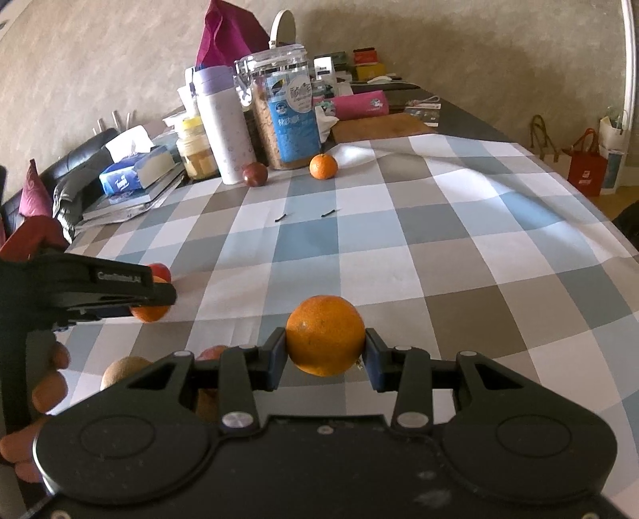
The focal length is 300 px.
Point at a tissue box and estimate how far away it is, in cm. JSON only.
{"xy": [132, 171], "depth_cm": 47.4}
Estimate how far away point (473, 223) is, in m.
0.281
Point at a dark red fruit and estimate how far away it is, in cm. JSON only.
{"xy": [255, 173], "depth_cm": 40.9}
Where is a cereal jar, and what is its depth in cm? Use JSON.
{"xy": [285, 111], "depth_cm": 38.8}
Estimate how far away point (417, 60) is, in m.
1.232
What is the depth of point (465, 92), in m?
1.311
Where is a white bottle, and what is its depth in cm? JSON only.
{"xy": [224, 131], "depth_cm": 40.3}
